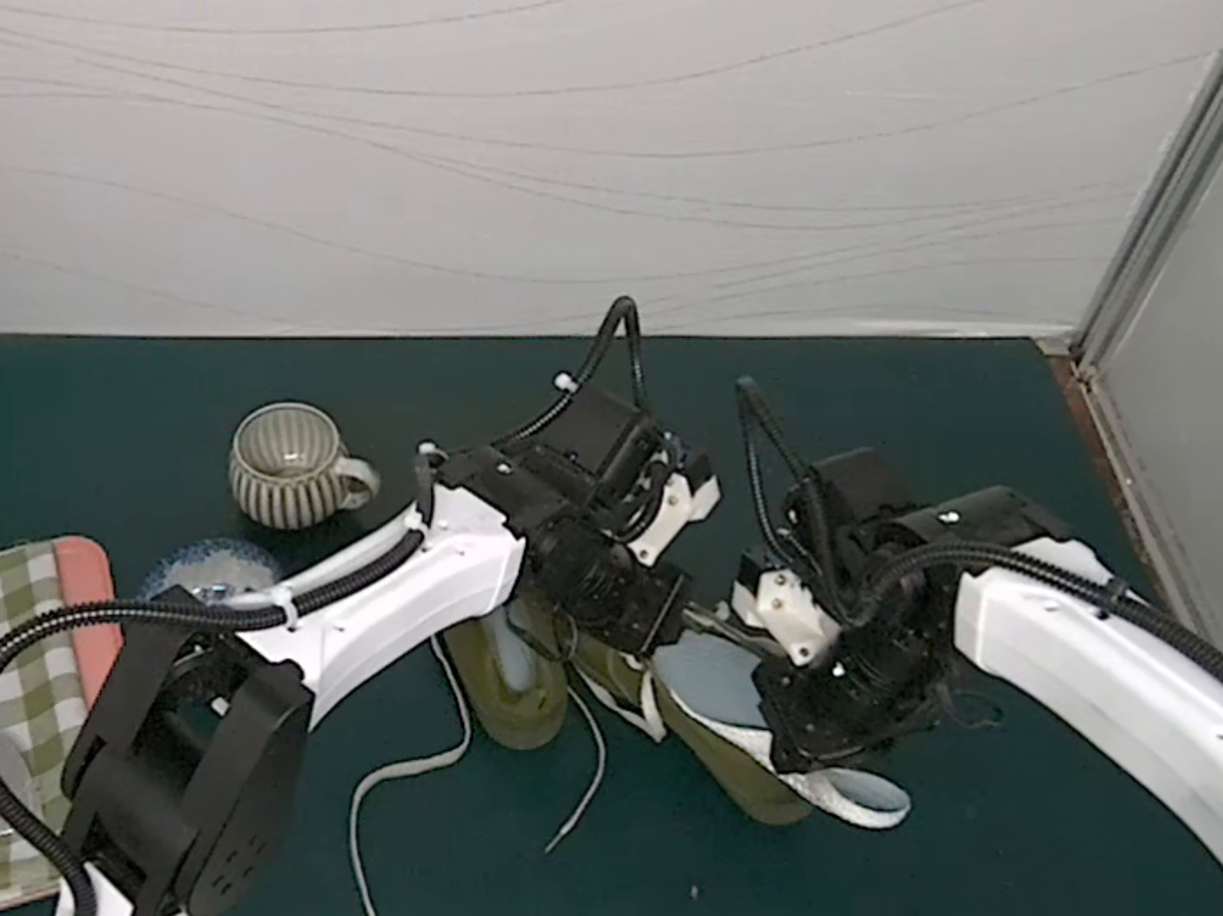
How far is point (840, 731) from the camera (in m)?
0.76
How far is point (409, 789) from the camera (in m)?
0.95
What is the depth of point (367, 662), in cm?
61.5
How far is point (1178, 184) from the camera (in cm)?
110.2
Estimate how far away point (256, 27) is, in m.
1.02
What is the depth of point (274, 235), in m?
1.17
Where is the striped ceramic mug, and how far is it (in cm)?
(289, 463), 114.2 cm
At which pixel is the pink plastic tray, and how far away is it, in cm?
(83, 571), 106.3 cm
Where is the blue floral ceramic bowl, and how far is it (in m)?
(204, 566), 1.031 m
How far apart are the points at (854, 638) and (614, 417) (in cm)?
18.9
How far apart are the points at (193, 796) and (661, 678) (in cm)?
44.0
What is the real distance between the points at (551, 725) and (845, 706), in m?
0.26
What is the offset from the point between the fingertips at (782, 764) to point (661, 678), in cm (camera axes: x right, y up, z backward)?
-7.3, 4.9, -4.9
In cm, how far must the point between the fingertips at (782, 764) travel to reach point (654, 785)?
11.0
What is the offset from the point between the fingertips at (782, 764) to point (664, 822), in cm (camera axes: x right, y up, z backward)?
-6.6, -5.8, -7.1
